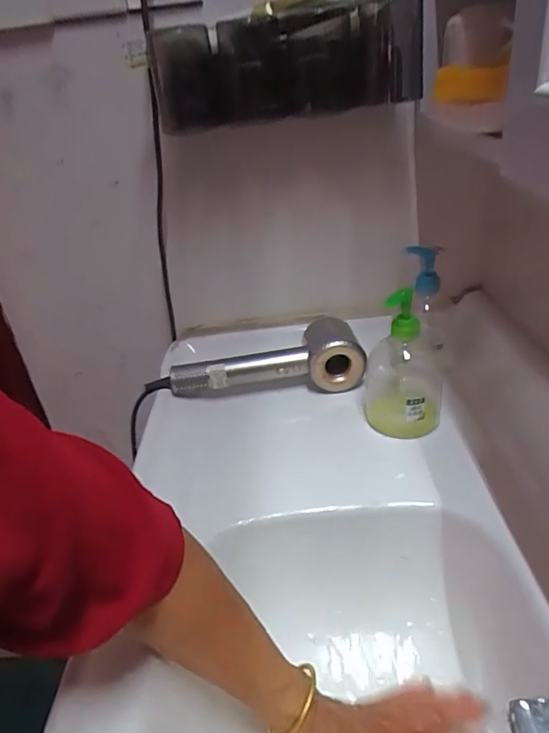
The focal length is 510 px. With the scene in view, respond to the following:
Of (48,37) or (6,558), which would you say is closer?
(6,558)

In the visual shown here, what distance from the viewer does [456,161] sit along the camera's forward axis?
53.7 centimetres

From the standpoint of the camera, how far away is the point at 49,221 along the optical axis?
766 mm

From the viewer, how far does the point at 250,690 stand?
1.240ft

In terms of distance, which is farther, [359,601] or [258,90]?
[258,90]

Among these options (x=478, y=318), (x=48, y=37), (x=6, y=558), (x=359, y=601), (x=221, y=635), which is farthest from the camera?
(x=478, y=318)

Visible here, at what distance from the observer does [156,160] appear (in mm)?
637

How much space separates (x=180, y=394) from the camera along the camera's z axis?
0.682 metres

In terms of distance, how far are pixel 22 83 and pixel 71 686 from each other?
686 mm

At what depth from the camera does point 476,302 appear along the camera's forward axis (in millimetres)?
731

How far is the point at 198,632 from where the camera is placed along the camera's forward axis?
0.364m

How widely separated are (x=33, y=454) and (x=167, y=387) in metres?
0.408

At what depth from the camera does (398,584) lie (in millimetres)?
507

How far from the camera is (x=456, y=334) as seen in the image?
73.0 cm

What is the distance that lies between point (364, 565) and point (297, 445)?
0.211 m

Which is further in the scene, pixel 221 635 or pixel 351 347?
pixel 351 347

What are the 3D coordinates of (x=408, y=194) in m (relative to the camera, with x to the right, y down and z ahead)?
(0.173, -0.222, 0.656)

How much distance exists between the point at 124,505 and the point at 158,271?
49.0cm

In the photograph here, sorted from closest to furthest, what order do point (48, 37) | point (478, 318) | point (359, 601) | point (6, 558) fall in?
point (6, 558) < point (359, 601) < point (48, 37) < point (478, 318)

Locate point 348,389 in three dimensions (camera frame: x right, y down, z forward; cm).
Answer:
(9.9, 3.0, 67.6)

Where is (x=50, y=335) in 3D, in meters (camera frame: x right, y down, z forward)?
(-0.368, -0.051, 0.837)

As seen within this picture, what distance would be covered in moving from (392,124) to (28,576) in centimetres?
54.5

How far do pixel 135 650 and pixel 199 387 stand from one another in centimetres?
34.6
